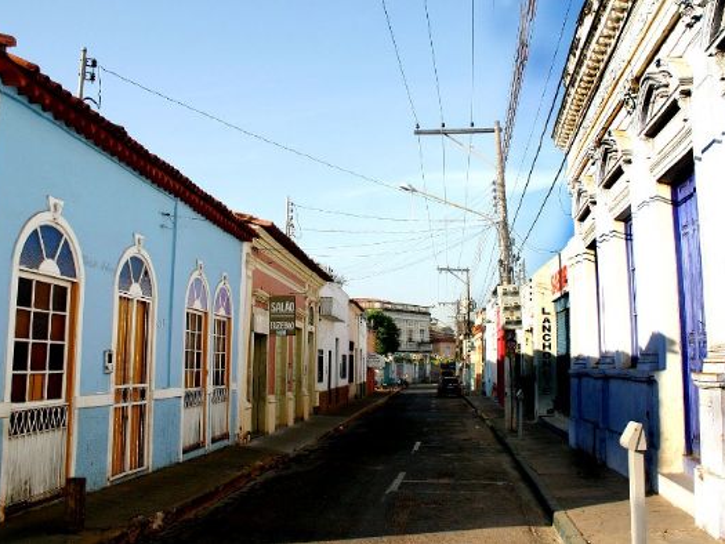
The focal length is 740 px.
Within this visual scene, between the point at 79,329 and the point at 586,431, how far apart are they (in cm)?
951

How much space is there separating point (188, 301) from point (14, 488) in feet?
18.7

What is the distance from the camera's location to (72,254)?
918cm

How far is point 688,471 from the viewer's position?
29.3ft

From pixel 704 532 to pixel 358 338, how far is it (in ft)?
117

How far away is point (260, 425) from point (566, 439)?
766 centimetres

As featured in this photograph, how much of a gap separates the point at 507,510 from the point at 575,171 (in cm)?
798

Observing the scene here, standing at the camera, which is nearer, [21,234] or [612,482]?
[21,234]

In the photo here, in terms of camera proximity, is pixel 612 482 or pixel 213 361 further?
pixel 213 361

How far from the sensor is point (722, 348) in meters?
7.14

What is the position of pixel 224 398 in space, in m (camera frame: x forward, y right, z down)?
(15.44, -2.89, 2.64)

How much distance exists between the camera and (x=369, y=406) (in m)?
33.4

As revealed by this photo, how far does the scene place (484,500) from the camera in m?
10.0

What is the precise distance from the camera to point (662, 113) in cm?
909

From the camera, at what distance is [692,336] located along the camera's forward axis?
8.94m

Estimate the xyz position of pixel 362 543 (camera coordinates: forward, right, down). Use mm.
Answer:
(7438, 0, 2730)

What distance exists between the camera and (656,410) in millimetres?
9548

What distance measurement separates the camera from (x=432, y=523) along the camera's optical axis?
27.5ft

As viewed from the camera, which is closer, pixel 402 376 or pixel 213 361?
pixel 213 361

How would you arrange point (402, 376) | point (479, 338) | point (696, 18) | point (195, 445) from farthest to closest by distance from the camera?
1. point (402, 376)
2. point (479, 338)
3. point (195, 445)
4. point (696, 18)

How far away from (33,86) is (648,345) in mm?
8187

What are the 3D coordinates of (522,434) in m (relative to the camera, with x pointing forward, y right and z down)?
(18.83, 4.07, 4.13)

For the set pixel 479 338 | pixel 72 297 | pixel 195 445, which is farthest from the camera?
pixel 479 338
